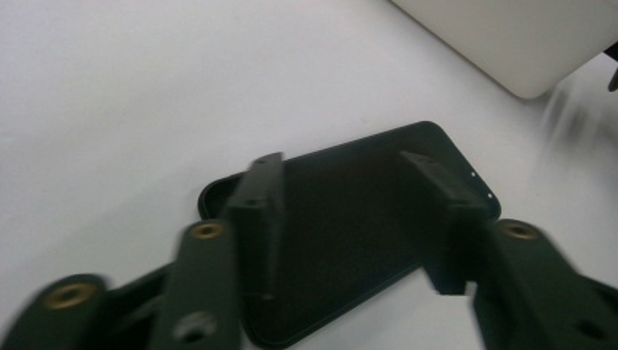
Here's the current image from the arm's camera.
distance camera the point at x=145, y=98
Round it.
17 centimetres
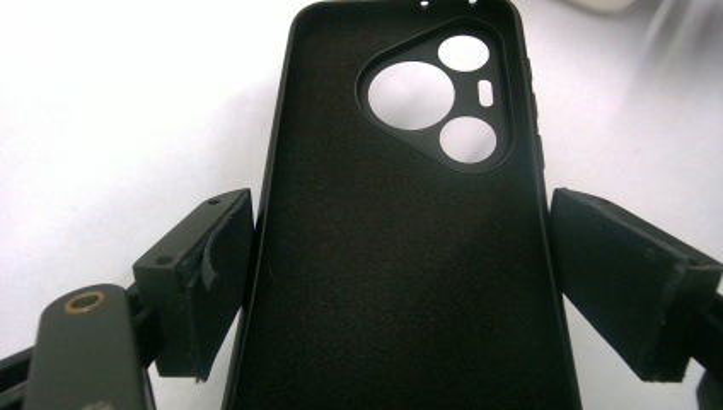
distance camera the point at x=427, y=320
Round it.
8 centimetres
